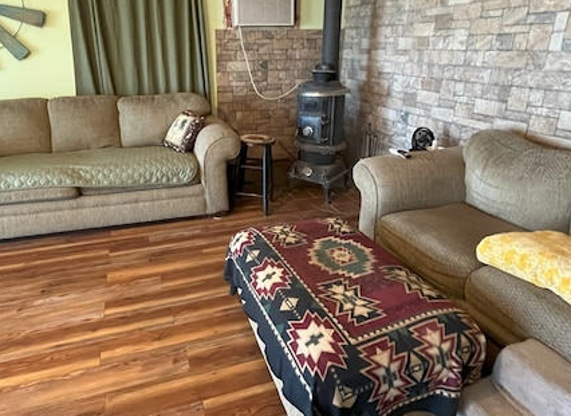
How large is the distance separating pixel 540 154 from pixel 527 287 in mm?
793

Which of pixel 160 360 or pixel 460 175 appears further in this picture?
pixel 460 175

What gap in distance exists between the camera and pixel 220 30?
334 cm

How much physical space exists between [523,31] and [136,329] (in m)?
2.59

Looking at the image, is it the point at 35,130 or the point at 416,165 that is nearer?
the point at 416,165

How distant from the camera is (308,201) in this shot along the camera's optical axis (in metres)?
3.27

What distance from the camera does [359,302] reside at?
137 centimetres

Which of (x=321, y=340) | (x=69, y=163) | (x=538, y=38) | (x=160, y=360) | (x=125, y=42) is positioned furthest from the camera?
(x=125, y=42)

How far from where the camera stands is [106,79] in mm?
3067

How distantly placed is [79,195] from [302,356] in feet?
6.72

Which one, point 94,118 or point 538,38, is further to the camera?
point 94,118

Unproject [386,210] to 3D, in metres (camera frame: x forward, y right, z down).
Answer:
(2.15, 0.54, 0.00)

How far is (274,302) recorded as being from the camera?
4.60 ft

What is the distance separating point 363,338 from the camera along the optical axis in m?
1.22

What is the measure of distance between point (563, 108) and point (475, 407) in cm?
163

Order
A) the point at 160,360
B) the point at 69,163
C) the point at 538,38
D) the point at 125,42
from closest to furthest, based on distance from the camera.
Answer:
the point at 160,360 → the point at 538,38 → the point at 69,163 → the point at 125,42

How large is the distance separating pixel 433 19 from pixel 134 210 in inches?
99.9

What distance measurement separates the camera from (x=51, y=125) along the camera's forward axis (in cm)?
282

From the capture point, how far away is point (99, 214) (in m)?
2.57

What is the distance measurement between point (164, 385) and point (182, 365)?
0.12m

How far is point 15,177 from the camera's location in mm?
2298

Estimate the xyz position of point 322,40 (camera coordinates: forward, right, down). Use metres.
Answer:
(3.40, 0.32, -1.52)

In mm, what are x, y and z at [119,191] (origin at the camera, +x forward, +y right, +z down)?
(2585, -1178, -122)
